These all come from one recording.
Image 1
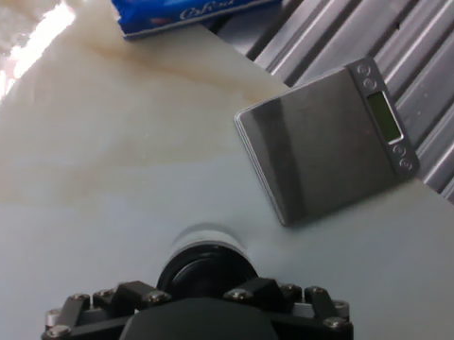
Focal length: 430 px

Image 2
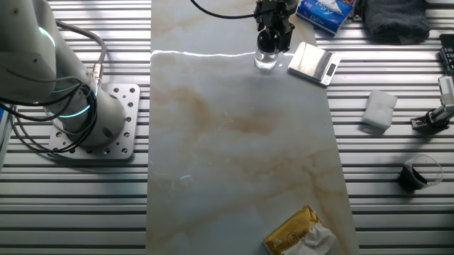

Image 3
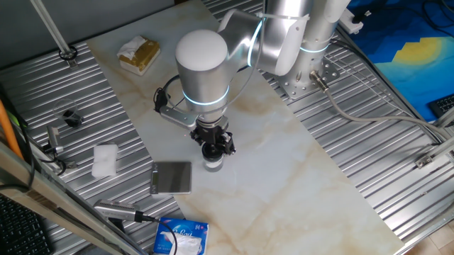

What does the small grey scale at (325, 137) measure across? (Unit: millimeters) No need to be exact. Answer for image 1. 125 millimeters
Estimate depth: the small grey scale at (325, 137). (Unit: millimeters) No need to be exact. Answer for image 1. 350 millimeters
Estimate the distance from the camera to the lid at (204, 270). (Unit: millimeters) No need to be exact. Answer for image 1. 249 millimeters
